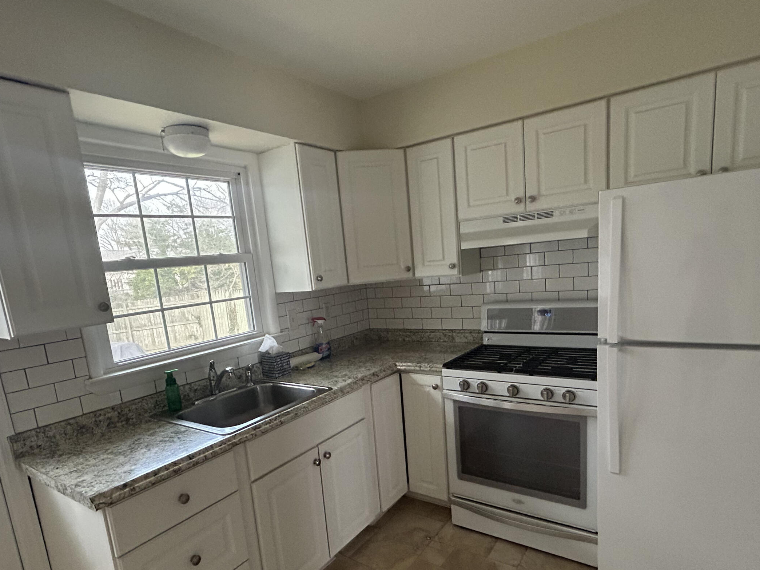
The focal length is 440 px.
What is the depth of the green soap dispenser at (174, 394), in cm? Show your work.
Edge pixels: (169, 371), (175, 411)
Real size ≈ 18.1 cm
Size in pixels = √((175 - 169)² + (411 - 371)²) = 40 px
Distance = focal length × real size / size in pixels = 440 × 18.1 / 40 = 199.1 cm
